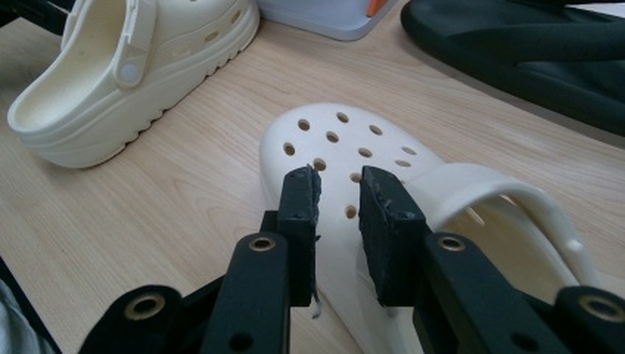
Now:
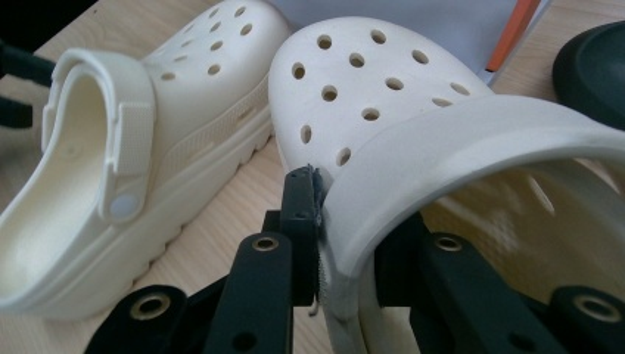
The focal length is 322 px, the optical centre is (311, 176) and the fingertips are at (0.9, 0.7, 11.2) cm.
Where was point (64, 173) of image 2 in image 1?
[74, 68]
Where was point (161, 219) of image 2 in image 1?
[151, 96]
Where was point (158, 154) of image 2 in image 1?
[155, 43]
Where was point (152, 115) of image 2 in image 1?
[155, 13]
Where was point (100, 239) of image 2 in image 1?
[109, 97]
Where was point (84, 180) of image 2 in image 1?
[88, 75]
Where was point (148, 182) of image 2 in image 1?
[145, 63]
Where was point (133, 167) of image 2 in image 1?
[140, 44]
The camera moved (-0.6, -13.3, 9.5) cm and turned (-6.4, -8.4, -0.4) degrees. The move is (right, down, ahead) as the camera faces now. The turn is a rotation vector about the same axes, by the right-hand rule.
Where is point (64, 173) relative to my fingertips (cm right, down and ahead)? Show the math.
Same point in image 1: (74, 68)
Lens distortion: small
With the camera's turn undone = (74, 68) rotated by (6.4, 8.4, 0.4) degrees = (133, 37)
Disparity in y = 37 - 173 = -136 px
Pixels from centre = 37 - 176 = -139 px
Depth = (focal length · move down - pixels from centre · move ahead) / disparity = (322 · (-13.3) - (-139) · 9.5) / (-136) = (-4282.6 - (-1320.5)) / (-136) = -2962.1 / (-136) = 21.8 cm
Right of the camera ≈ -17.0 cm
Down from the camera ≈ -0.2 cm
From the fingertips = (right, down, depth) - fingertips = (-17.0, -0.2, 21.8) - (0.9, 0.7, 11.2) = (-17.9, -0.9, 10.6) cm
If I closed now, would that point be between the fingertips? no
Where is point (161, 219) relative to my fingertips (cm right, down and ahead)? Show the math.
Same point in image 1: (151, 96)
Lens distortion: small
With the camera's turn undone = (151, 96) rotated by (6.4, 8.4, 0.4) degrees = (203, 62)
Disparity in y = 62 - 219 = -157 px
Pixels from centre = 62 - 176 = -114 px
Depth = (focal length · move down - pixels from centre · move ahead) / disparity = (322 · (-13.3) - (-114) · 9.5) / (-157) = (-4282.6 - (-1083)) / (-157) = -3199.6 / (-157) = 20.4 cm
Right of the camera = (x - centre x) · depth / focal length = (161 - 311) · 20.4 / 322 = -9.5 cm
Down from the camera = (y - centre y) · depth / focal length = (219 - 176) · 20.4 / 322 = 2.7 cm
From the fingertips = (right, down, depth) - fingertips = (-9.5, 2.7, 20.4) - (0.9, 0.7, 11.2) = (-10.4, 2.0, 9.2) cm
If I closed now, would that point be between the fingertips? no
